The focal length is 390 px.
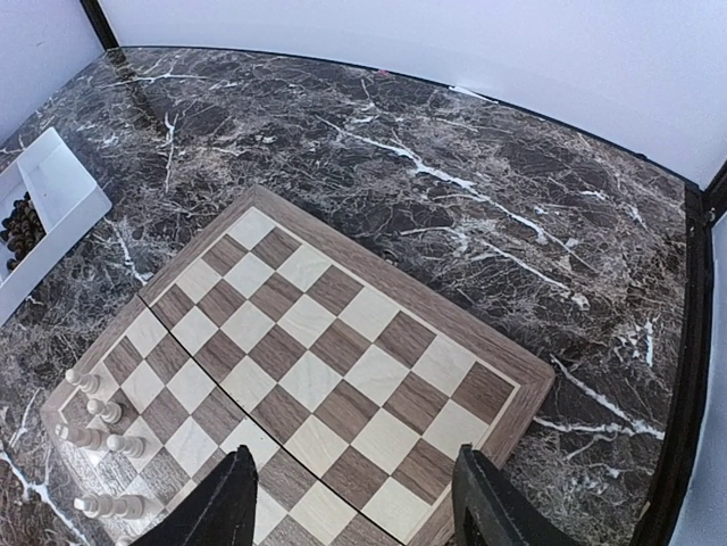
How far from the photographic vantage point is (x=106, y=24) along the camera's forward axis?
2.206 ft

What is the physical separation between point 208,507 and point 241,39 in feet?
2.217

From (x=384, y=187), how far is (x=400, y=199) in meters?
0.021

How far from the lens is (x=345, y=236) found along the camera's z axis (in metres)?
0.297

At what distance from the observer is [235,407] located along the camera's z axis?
0.236 meters

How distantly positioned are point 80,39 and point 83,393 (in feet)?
2.892

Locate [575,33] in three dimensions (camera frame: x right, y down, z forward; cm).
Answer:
(23.6, -25.4, 31.2)

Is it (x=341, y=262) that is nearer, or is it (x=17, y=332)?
(x=341, y=262)

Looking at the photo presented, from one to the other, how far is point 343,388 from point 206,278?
13.9 centimetres

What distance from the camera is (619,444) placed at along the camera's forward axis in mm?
214

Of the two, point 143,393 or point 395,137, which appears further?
point 395,137

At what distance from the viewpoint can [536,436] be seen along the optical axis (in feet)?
0.750

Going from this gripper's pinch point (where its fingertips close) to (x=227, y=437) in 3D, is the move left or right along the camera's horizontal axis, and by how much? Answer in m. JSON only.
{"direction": "left", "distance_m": 0.080}

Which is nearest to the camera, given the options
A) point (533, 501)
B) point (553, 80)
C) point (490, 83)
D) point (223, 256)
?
point (533, 501)

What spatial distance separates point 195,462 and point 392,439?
0.417ft

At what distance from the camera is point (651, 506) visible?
0.186 meters

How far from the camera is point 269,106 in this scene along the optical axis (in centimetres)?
44.1

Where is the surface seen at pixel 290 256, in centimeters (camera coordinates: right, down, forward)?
(-4.7, -1.3, 29.2)

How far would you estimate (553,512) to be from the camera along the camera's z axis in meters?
0.200

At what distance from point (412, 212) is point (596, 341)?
188mm

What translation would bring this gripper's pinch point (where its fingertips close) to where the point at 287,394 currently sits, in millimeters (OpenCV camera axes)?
(-42, 24, 144)

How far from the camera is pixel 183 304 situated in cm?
28.0

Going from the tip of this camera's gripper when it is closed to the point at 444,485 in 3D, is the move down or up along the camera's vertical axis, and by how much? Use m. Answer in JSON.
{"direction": "down", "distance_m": 0.070}

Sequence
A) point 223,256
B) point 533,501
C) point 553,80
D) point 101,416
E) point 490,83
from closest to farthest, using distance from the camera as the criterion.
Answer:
point 533,501
point 101,416
point 223,256
point 553,80
point 490,83

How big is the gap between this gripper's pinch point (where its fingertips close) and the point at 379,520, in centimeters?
13.4

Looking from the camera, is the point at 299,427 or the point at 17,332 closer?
the point at 299,427

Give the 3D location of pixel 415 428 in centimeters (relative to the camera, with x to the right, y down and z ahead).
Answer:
(3.7, 9.2, 22.0)
